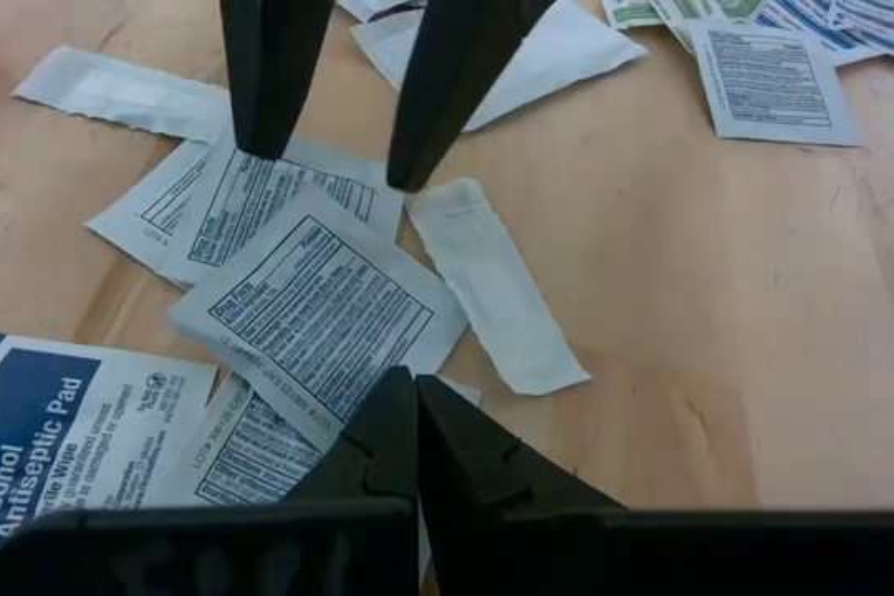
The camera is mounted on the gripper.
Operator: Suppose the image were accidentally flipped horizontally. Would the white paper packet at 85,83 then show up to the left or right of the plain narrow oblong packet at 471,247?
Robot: Right
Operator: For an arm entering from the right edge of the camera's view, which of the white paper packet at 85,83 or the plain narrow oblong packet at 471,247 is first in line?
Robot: The plain narrow oblong packet
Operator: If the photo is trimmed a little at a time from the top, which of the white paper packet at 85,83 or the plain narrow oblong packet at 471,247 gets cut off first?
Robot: The white paper packet
